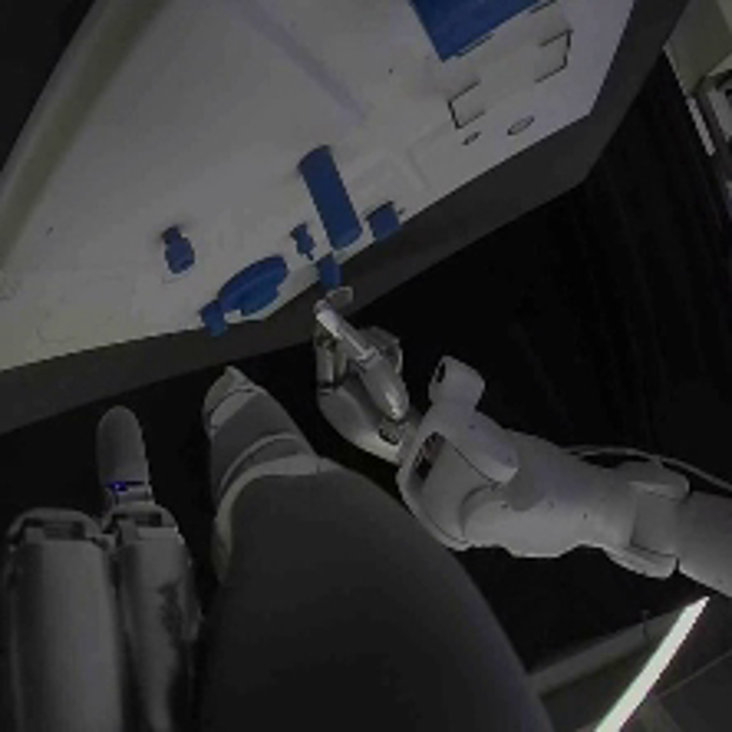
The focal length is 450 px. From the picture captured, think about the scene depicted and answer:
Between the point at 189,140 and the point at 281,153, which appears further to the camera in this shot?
the point at 281,153

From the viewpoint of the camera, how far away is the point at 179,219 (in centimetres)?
18.6

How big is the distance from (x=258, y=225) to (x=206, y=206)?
56 millimetres

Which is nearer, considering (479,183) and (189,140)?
(189,140)

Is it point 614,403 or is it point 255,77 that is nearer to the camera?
point 255,77

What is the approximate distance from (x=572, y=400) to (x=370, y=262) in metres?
1.078

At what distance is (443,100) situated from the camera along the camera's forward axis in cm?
25.9

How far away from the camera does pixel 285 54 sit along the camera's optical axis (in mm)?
139

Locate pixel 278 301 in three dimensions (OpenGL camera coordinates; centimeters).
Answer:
(-9.3, 5.8, -48.8)

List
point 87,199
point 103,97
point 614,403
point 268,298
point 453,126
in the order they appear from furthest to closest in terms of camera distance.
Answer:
point 614,403, point 268,298, point 453,126, point 87,199, point 103,97

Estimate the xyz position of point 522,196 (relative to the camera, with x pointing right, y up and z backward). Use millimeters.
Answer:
(224, 194, -626)

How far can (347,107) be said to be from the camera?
7.60 inches

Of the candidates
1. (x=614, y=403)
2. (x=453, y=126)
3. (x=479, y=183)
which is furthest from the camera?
(x=614, y=403)

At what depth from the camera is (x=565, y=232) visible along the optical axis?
152.9cm

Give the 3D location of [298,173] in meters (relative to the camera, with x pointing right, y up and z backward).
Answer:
(-0.029, 0.077, -0.218)

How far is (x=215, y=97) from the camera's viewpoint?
135 millimetres

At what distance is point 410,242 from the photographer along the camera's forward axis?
1.880 feet

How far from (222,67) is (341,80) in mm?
80

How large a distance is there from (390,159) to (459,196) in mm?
212

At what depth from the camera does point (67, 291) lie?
19.6 cm

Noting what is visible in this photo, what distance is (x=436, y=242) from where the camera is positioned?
2.132ft

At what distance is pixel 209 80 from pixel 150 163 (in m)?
0.033

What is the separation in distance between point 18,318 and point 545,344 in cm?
141.4
